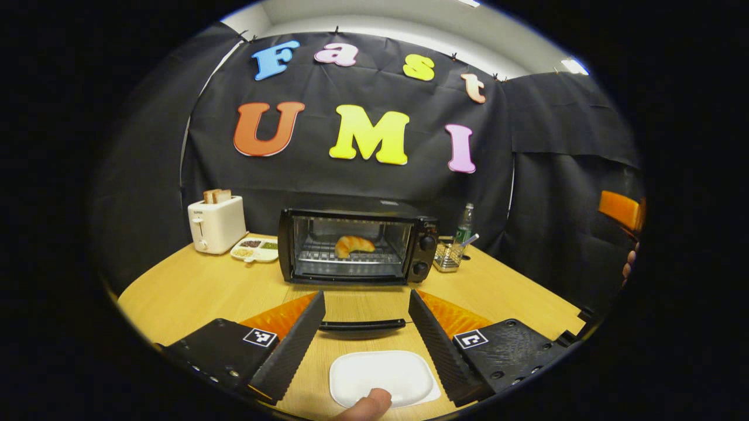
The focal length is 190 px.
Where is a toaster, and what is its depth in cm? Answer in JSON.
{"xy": [215, 224], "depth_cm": 35.8}
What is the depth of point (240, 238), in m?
0.500
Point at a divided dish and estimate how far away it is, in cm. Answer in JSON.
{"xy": [256, 250], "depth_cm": 43.9}
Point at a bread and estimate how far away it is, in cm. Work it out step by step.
Pixel: (354, 245)
Opposite edges: (334, 249), (370, 241)
Span in pixels = sqrt((370 - 334)^2 + (249 - 241)^2) = 37 px
Actual span ≈ 8.5 cm
Depth = focal length * actual span / span in pixels = 190 * 8.5 / 37 = 43.6 cm
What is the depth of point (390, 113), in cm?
71.2
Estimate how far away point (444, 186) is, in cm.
79.4
